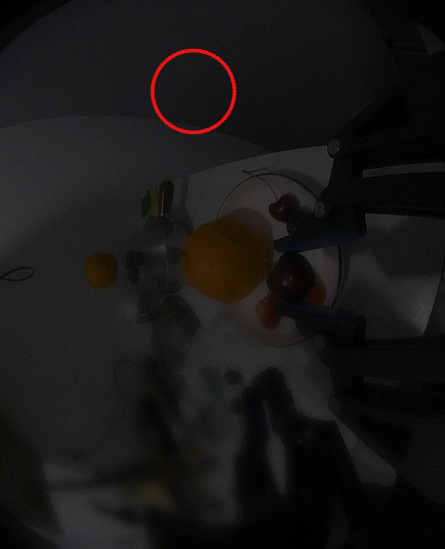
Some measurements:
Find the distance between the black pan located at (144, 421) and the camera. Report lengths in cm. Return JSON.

{"result_cm": 57.7}

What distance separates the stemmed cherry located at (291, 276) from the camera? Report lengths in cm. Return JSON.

{"result_cm": 10.9}

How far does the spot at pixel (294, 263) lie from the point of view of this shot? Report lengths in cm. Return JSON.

{"result_cm": 11.0}

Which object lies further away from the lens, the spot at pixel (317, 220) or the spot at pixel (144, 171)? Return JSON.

{"result": "spot at pixel (144, 171)"}

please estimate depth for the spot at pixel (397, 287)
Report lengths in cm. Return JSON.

{"result_cm": 13.3}

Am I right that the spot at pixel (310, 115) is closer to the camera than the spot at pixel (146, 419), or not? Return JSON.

{"result": true}

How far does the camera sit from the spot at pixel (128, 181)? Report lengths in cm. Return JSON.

{"result_cm": 55.9}

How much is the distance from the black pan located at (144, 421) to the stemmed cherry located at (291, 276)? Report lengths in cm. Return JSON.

{"result_cm": 76.1}

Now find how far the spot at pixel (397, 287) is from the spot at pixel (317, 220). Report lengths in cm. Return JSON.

{"result_cm": 12.3}

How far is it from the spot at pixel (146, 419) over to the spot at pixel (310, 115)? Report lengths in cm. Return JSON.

{"result_cm": 98.7}

